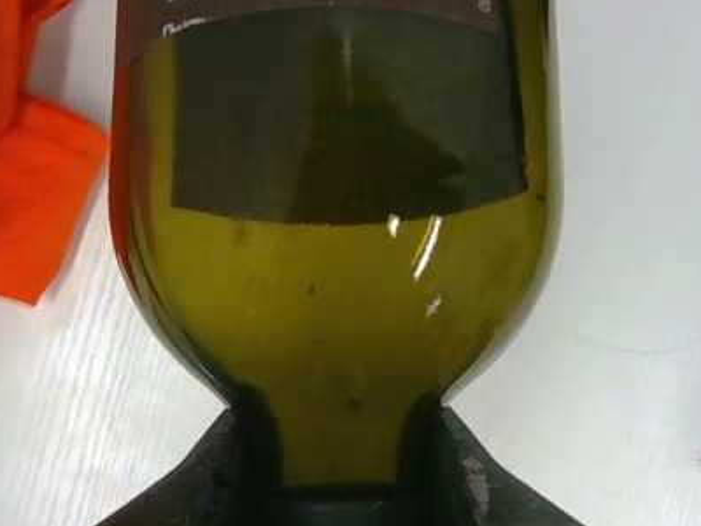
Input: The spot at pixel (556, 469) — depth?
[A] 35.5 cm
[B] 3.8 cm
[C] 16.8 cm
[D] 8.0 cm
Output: [A] 35.5 cm
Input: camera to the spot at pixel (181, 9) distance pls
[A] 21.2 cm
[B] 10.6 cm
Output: [B] 10.6 cm
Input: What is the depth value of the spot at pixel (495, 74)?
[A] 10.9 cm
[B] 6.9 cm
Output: [A] 10.9 cm
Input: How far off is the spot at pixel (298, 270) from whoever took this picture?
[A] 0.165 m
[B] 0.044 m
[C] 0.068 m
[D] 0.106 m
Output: [D] 0.106 m
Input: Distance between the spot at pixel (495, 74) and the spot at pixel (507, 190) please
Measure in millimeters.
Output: 16 mm
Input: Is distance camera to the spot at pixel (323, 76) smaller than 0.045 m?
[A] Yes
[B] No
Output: [B] No
